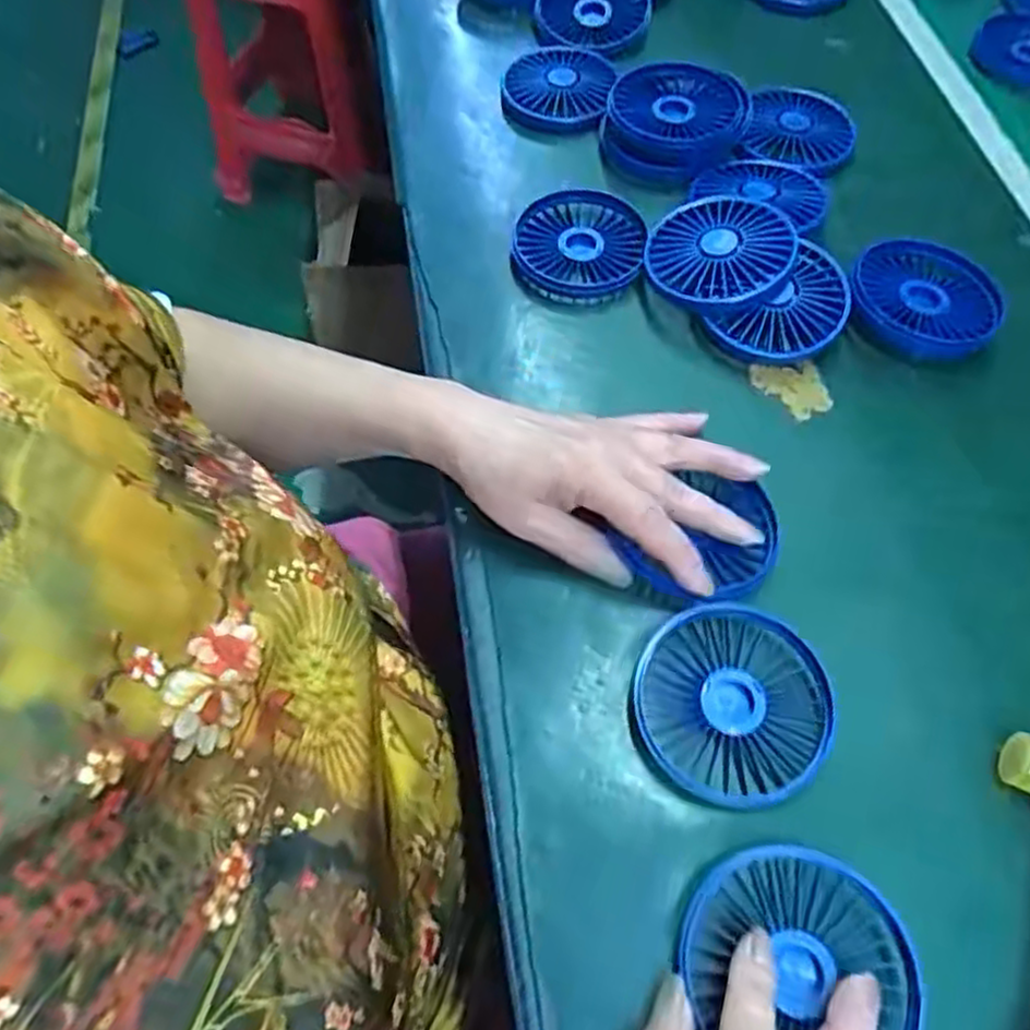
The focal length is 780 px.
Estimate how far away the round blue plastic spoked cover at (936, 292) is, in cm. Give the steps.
Endpoints: (853, 302), (1004, 302)
True size: about 9.2 cm
Size in the image = 1004 - 853 = 151 px
Depth = focal length * true size / size in the image = 780 * 9.2 / 151 = 47.5 cm
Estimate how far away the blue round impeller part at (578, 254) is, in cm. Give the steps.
Endpoints: (511, 245), (646, 245)
True size: about 8.6 cm
Size in the image = 646 - 511 = 135 px
Depth = focal length * true size / size in the image = 780 * 8.6 / 135 = 49.7 cm
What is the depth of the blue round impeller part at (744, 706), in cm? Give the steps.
Endpoints: (732, 603), (732, 810)
True size: about 9.5 cm
Size in the image = 810 - 603 = 207 px
Depth = focal length * true size / size in the image = 780 * 9.5 / 207 = 35.8 cm
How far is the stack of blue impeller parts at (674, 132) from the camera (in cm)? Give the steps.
Endpoints: (601, 124), (747, 124)
True size: about 10.0 cm
Size in the image = 747 - 601 = 146 px
Depth = focal length * true size / size in the image = 780 * 10.0 / 146 = 53.4 cm
